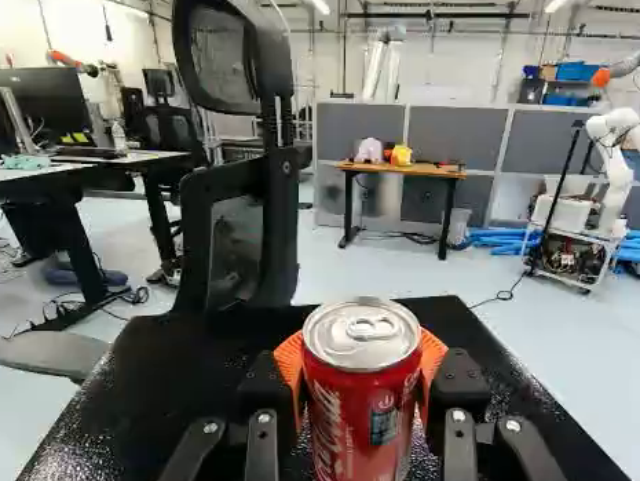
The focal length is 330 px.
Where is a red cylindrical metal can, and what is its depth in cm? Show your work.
Position in the image: (362, 354)
Endpoints: (310, 403), (414, 403)
Span in the image = 414 - 310 = 104 px
Real span ≈ 4.9 cm
Depth = focal length · real span / span in the image = 330 · 4.9 / 104 = 15.5 cm
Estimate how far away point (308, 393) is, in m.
0.158
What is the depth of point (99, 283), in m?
1.827
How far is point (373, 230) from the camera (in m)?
3.441
